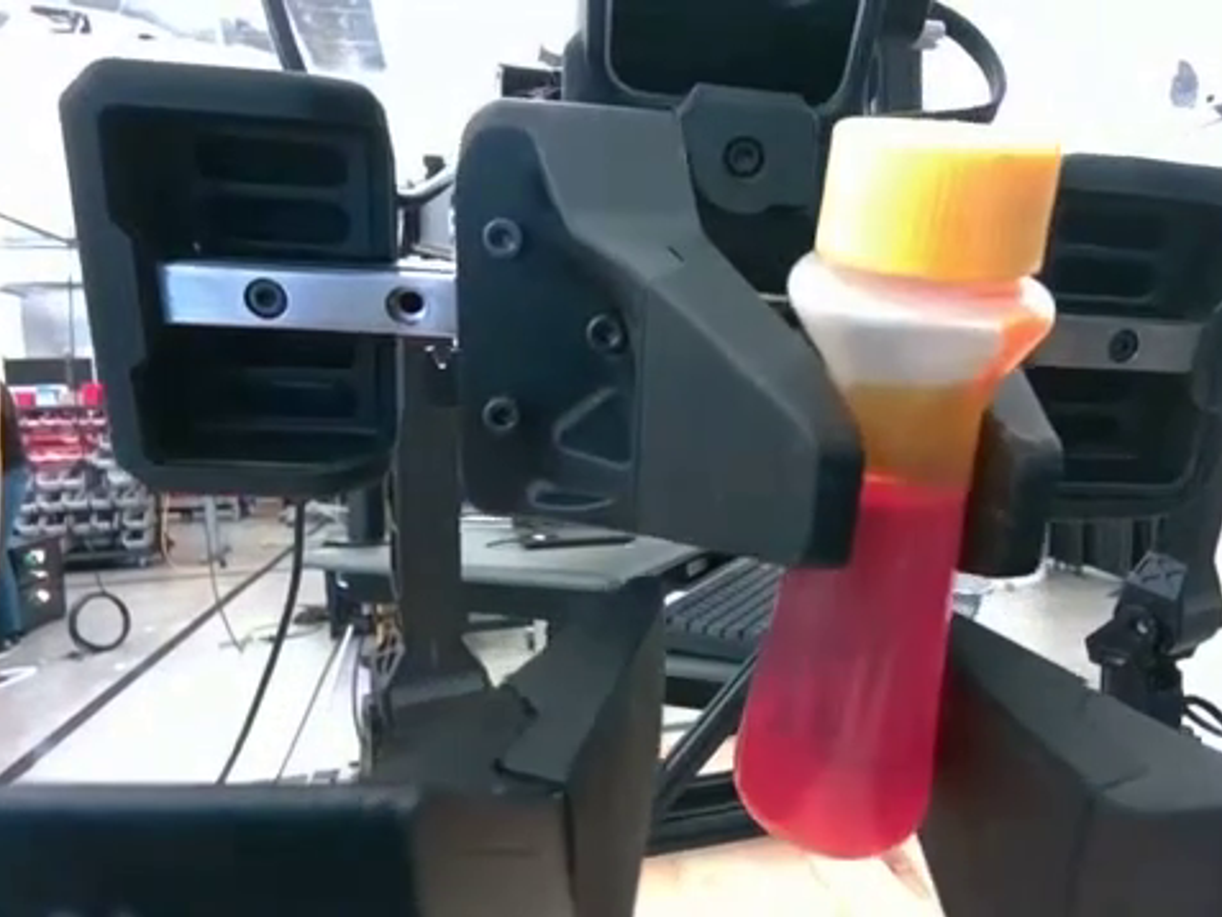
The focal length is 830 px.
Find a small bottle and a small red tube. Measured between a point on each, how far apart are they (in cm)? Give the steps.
Small bottle: at (918, 295), depth ≈ 6.1 cm
Small red tube: at (836, 733), depth ≈ 7.3 cm
Difference in the image plane ≈ 3.6 cm
Depth difference = 7.3 − 6.1 = 1.2 cm
Total distance = √(difference in the image plane² + depth difference²) = √(3.6² + 1.2²) = 3.8 cm
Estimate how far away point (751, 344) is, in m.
0.07
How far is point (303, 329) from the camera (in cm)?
13.3
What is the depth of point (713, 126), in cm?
14.3
